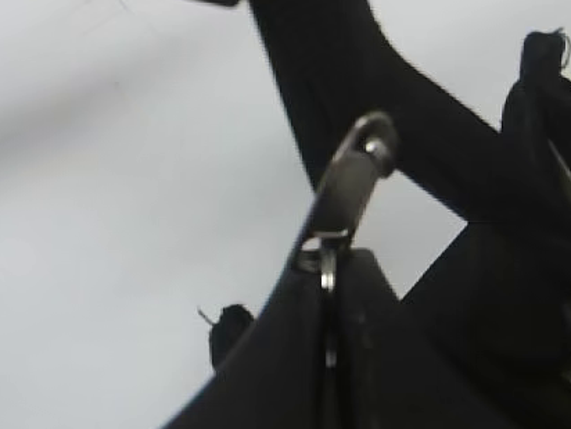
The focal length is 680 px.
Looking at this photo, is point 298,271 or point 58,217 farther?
point 58,217

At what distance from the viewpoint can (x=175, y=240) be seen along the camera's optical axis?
38.0cm

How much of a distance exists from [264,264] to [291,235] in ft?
0.070

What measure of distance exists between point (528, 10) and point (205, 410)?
38.1 cm

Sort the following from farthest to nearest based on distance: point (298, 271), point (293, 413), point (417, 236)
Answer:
point (417, 236), point (298, 271), point (293, 413)

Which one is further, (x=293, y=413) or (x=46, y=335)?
(x=46, y=335)

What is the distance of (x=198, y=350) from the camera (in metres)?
0.352

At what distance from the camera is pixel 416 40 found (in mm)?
402

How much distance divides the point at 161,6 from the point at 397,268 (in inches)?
9.59

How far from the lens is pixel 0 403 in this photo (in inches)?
14.34

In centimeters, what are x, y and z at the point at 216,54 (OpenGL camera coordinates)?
(-4.3, 10.1, -42.9)

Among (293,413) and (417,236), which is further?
(417,236)

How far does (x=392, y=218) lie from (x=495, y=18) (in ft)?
0.474

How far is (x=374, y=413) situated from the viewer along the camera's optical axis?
0.074m

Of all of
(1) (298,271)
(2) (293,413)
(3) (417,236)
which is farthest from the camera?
(3) (417,236)

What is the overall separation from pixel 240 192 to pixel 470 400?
0.313m

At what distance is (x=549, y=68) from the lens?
0.157 m

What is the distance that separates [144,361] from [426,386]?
0.969ft

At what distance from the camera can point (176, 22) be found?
44.7cm

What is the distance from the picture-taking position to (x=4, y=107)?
0.446m

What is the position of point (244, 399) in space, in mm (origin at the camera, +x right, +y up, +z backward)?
(-4, -20, -78)

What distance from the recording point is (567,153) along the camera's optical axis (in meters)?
0.159

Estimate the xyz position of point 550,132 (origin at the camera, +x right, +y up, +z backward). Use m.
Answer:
(0.064, 0.020, -0.159)
